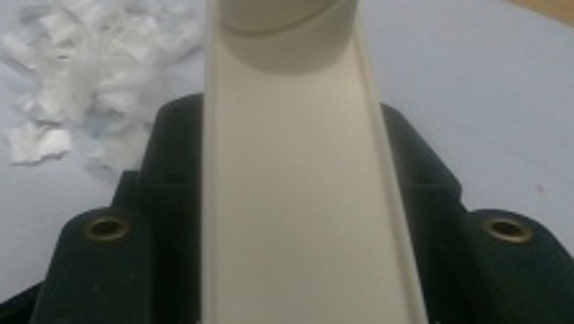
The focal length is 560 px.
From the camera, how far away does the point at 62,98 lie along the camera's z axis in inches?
9.77

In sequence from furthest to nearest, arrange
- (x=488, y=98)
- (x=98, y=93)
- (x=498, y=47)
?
(x=498, y=47) → (x=488, y=98) → (x=98, y=93)

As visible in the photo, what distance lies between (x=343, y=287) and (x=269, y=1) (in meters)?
0.047

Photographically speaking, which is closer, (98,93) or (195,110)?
(195,110)

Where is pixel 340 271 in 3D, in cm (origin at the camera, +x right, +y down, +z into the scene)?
(0.7, 1.4, 7.5)

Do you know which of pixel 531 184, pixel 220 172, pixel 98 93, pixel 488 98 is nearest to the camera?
pixel 220 172

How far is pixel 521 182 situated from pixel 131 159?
0.602ft

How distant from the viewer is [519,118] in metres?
0.310

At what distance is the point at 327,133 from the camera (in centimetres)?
8.8

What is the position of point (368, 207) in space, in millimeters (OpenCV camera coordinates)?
(11, 6, 81)

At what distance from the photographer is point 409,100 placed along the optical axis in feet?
0.985

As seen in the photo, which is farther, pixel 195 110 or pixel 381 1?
pixel 381 1

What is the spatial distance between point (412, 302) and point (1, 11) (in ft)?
0.932

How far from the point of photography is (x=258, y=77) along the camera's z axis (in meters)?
0.093

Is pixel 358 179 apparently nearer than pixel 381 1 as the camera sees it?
Yes

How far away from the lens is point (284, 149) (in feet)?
0.280

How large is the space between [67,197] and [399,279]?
0.571ft

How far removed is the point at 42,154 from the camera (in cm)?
22.6

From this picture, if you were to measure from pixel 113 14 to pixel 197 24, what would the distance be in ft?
0.154

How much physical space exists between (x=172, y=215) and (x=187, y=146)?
0.56 inches

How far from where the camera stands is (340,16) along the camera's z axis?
0.096 metres

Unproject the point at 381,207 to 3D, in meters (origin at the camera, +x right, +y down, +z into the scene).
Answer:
(0.013, 0.006, 0.081)

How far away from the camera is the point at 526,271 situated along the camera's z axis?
2.68 inches
